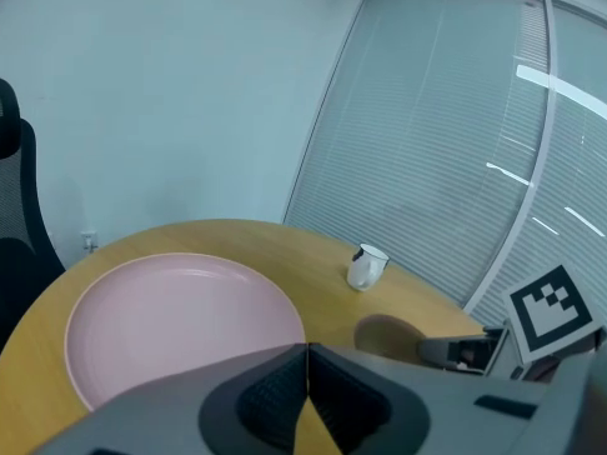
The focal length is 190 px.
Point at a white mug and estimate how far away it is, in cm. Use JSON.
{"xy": [369, 263], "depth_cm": 38.1}
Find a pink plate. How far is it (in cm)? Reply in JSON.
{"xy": [171, 314], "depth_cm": 19.6}
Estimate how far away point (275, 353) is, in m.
0.094
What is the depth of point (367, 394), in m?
0.061
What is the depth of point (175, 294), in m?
0.222
